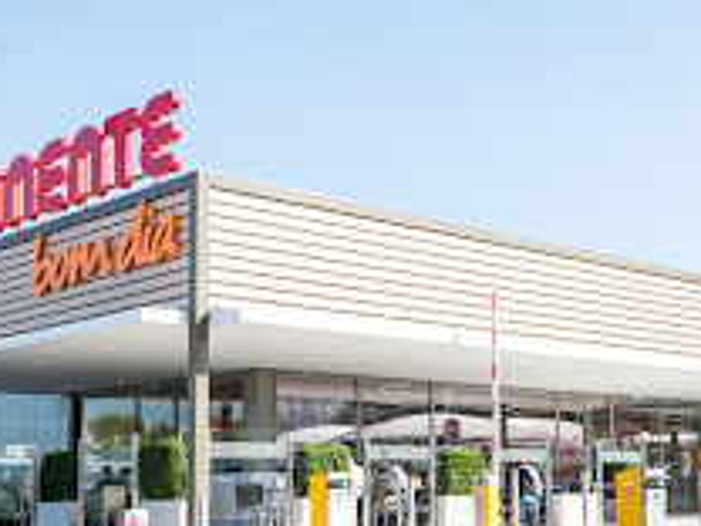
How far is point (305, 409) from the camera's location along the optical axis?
862 inches

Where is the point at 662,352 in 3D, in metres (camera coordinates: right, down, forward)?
(6.13, 1.75, 22.81)

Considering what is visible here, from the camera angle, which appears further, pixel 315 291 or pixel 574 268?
pixel 574 268

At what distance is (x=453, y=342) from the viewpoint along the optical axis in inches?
750

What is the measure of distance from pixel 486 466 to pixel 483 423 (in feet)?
7.76

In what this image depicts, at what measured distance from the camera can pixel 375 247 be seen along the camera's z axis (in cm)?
1872

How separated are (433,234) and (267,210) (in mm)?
3148

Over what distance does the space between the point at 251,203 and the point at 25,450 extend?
336 inches

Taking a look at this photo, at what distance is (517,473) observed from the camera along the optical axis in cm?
2145

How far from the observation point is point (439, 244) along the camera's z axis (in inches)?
769

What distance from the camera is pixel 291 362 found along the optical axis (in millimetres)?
20931

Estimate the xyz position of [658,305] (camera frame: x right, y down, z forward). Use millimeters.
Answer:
(6096, 822, 22969)

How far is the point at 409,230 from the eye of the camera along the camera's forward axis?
19.2 metres

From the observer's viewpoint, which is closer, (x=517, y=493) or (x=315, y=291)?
(x=315, y=291)

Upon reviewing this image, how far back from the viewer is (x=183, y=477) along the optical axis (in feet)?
58.8

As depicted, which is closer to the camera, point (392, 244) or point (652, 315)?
point (392, 244)

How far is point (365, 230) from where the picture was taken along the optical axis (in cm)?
1865

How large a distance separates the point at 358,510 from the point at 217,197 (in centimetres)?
678

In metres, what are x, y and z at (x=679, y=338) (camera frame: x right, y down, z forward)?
(6.60, 1.51, 23.26)

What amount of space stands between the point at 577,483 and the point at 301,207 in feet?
30.0

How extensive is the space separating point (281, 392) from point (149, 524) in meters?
4.32
